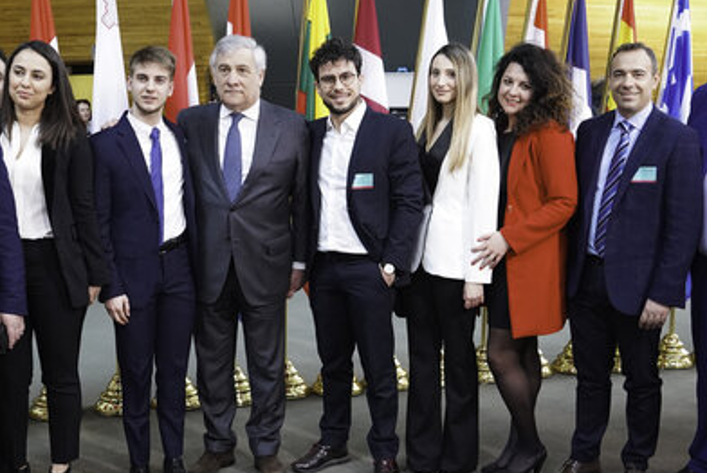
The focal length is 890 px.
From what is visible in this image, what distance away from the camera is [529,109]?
3.25 m

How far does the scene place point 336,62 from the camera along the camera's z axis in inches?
126

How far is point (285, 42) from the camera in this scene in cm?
726

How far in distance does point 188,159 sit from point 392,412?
122 cm

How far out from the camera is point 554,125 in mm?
3218

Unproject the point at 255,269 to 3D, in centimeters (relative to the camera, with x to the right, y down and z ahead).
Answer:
(-36, 12, 325)

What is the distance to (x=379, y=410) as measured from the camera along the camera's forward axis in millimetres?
3384

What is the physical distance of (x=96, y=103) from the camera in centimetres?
429

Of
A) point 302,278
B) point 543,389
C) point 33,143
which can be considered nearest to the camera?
point 33,143

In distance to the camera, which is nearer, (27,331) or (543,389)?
(27,331)

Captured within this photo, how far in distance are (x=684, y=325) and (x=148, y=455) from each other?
4.70m

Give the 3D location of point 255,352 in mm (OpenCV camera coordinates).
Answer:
(-374, 442, 3335)

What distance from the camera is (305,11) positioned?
15.6 feet

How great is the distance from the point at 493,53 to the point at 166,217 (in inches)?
105

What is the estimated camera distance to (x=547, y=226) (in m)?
3.20

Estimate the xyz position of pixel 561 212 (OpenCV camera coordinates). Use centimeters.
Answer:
(73, -8, 319)

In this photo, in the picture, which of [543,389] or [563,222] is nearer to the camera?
[563,222]

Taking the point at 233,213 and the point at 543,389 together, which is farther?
the point at 543,389

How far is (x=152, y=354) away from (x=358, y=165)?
1012 mm

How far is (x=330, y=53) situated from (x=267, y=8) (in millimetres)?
4130

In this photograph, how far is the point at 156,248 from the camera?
121 inches

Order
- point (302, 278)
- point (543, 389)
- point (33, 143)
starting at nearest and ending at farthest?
point (33, 143), point (302, 278), point (543, 389)

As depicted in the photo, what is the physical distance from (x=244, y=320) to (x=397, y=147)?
0.87m
